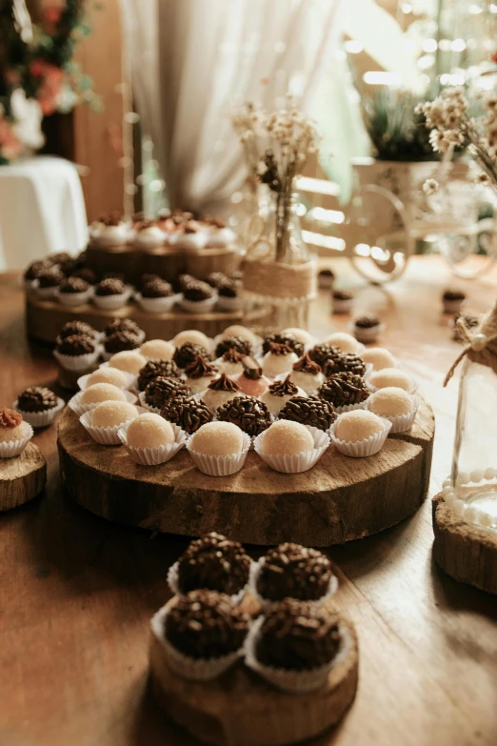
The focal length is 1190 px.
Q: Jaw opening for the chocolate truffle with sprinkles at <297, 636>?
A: 3.7 centimeters
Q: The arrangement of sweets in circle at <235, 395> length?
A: 21.3 centimeters
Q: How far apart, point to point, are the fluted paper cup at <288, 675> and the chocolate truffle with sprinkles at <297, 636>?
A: 1.7 centimeters
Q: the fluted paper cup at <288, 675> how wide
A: 3.9 centimeters
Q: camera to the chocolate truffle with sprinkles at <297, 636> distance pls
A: 52.7 centimeters
